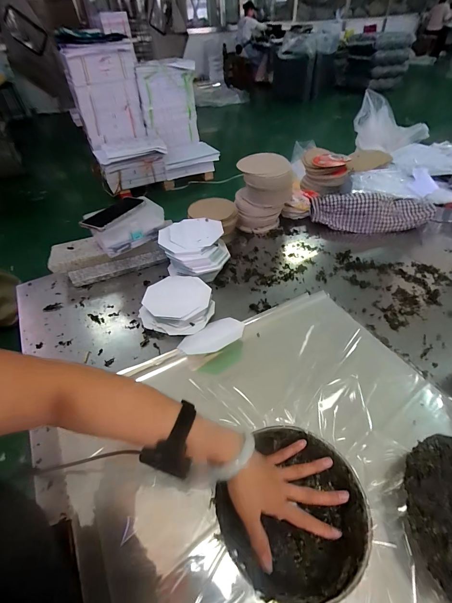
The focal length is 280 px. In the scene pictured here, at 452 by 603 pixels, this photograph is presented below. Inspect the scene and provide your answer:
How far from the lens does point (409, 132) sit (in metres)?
1.513

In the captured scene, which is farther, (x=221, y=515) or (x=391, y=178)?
(x=391, y=178)

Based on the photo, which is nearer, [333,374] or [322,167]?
[333,374]

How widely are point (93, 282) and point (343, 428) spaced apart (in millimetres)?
684

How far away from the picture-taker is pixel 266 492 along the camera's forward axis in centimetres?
36.7

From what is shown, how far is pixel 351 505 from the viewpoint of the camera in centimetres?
36.5

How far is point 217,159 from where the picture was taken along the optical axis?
2.619 metres

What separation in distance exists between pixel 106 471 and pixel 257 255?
638 millimetres

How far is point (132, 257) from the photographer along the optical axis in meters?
0.786

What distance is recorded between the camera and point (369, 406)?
48.6 centimetres

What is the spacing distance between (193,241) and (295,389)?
428mm

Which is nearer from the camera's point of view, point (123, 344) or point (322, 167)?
point (123, 344)

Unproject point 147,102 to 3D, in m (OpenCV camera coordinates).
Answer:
(-0.629, -1.602, 2.295)

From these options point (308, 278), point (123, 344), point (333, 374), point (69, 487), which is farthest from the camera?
point (308, 278)

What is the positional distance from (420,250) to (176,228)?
2.359ft

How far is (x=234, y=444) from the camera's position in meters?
0.357

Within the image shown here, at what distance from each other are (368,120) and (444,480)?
1855 millimetres

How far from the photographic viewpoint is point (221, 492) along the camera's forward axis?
13.86 inches

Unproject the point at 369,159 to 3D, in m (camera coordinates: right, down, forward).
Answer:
(0.551, -0.547, 1.098)

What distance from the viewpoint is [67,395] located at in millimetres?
310

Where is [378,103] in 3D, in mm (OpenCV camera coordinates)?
(867, -1127, 1619)

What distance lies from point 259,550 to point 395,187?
107.5 centimetres

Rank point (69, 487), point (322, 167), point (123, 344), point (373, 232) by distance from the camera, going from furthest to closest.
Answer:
point (322, 167) → point (373, 232) → point (123, 344) → point (69, 487)
